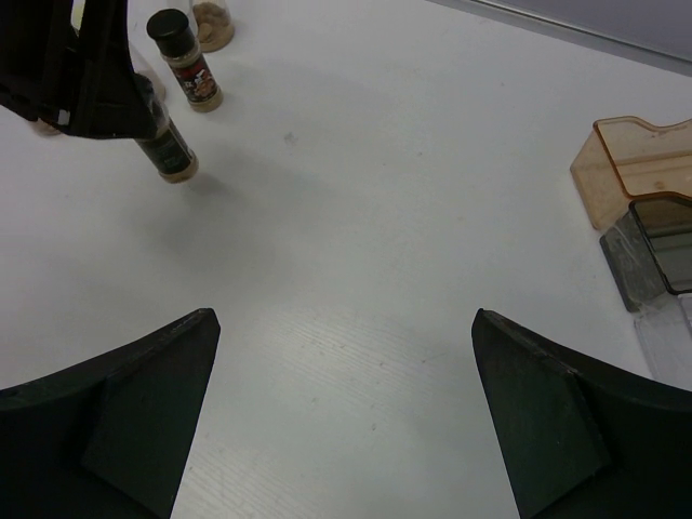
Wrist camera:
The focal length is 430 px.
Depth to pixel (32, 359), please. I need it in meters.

roughly 0.389 m

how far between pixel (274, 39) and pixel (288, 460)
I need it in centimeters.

roughly 47.1 cm

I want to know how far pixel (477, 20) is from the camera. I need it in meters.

roughly 0.506 m

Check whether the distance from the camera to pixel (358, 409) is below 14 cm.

no

